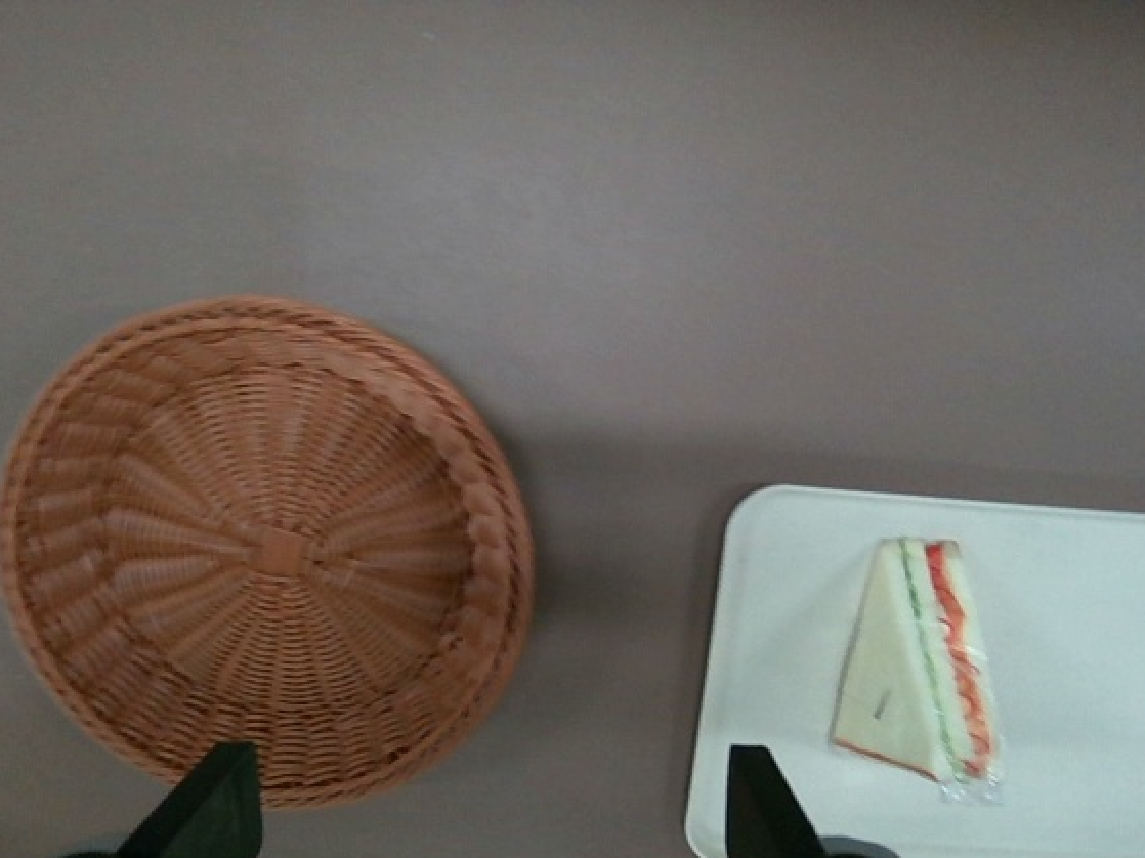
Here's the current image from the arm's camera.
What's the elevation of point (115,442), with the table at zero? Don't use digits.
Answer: Twenty millimetres
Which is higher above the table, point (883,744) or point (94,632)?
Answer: Point (883,744)
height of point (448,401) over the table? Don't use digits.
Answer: Fifty-eight millimetres
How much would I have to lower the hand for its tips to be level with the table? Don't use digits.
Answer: Three hundred twenty-seven millimetres
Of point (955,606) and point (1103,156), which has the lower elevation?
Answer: Point (1103,156)
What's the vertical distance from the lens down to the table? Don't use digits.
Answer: Four hundred seventy-six millimetres
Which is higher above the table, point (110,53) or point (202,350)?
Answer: Point (202,350)
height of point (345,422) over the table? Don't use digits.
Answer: Fifteen millimetres
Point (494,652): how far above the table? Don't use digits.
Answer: Fifty-seven millimetres
